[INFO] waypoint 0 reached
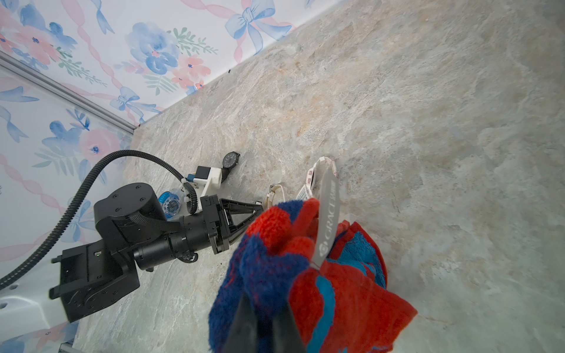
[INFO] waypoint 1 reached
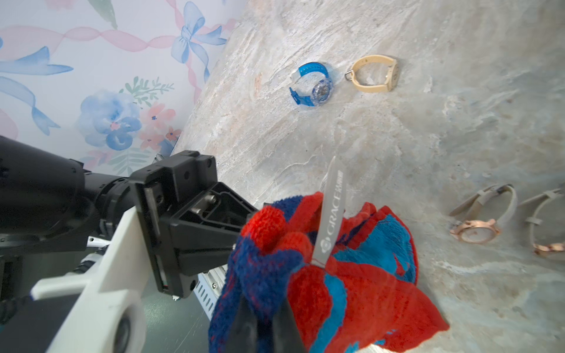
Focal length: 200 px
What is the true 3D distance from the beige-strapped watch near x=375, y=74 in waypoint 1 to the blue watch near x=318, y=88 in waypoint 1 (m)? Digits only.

0.090

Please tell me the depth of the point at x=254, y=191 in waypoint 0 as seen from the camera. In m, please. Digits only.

0.411

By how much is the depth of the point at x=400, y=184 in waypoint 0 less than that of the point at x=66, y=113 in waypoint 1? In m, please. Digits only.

0.184

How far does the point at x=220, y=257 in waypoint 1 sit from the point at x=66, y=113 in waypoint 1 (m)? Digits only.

0.581

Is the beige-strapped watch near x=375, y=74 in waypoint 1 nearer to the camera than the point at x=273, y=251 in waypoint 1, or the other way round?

point at x=273, y=251 in waypoint 1

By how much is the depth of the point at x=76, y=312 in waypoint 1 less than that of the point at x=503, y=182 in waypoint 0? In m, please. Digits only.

0.150

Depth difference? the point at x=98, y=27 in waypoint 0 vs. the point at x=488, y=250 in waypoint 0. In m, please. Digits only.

0.327

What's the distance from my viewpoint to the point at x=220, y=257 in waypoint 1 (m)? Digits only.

0.142

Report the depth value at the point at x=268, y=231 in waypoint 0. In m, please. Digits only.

0.083

